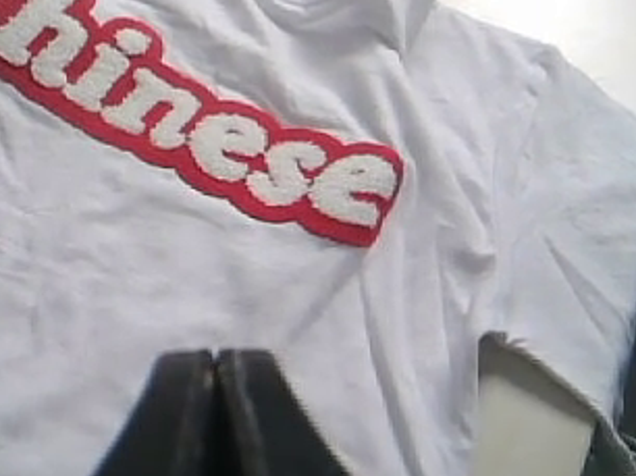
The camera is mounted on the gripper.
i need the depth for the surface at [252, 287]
47.6 centimetres
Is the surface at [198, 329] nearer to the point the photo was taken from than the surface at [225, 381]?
no
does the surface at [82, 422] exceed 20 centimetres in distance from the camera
yes
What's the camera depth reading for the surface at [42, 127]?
51.3 centimetres
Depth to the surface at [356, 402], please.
45.3 centimetres
